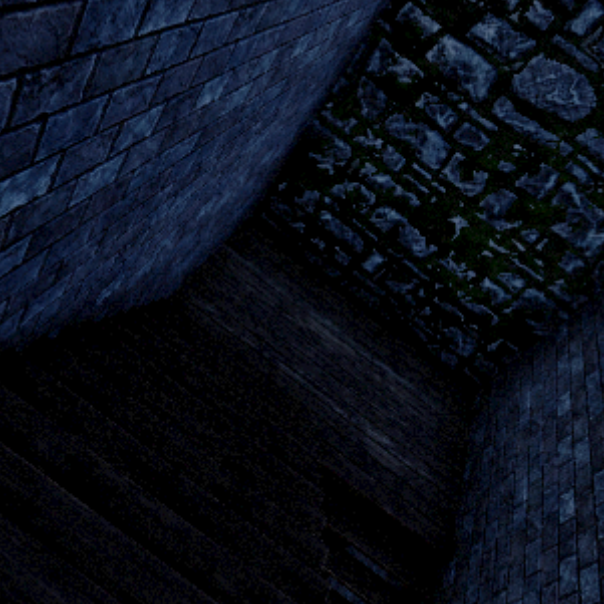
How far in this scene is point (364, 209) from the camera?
8455mm

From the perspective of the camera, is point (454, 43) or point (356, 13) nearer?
point (356, 13)

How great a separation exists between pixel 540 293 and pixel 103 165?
6863mm

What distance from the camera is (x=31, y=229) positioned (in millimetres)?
2300

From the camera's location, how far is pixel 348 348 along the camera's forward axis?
8.19 meters

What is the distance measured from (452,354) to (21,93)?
7998 millimetres

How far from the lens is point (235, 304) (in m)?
7.57

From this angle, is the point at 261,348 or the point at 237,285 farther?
the point at 237,285

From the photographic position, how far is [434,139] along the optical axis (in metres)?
7.81

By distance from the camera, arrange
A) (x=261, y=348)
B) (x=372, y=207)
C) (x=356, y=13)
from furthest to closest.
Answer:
(x=372, y=207), (x=261, y=348), (x=356, y=13)

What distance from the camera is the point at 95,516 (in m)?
2.22

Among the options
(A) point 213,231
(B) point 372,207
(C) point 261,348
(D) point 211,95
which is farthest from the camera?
(B) point 372,207

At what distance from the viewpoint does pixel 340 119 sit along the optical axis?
8.01 m

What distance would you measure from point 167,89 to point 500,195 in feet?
19.5

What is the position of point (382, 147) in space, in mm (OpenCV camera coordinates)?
(932, -1841, 8025)

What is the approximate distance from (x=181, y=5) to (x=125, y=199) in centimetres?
111

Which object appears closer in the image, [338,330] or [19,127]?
[19,127]

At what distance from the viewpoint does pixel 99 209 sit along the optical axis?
9.39 ft

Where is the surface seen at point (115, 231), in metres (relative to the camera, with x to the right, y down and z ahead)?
(-0.99, -0.36, 3.34)

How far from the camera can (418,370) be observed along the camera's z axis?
875 cm

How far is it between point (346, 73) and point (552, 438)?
464cm

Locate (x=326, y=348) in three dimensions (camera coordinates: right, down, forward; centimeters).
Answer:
(27, 59, 794)

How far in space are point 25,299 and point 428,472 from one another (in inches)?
225
